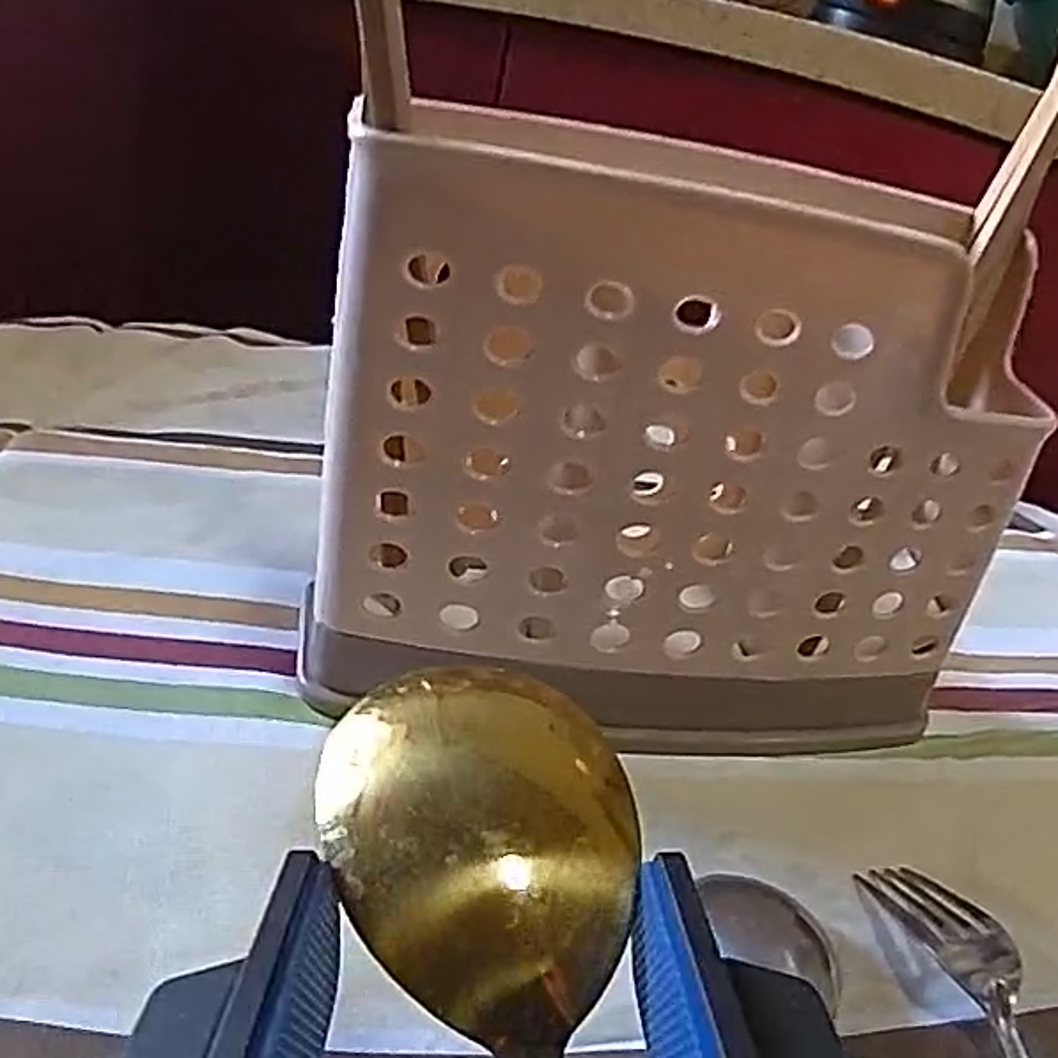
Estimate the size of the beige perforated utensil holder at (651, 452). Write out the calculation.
Physical size ≈ 15.8 cm
Edge pixels: (641, 748), (719, 148)
Size in the image = sqrt((719 - 641)^2 + (748 - 148)^2) = 605 px
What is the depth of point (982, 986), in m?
0.23
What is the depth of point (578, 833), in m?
0.12
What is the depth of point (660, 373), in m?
0.23
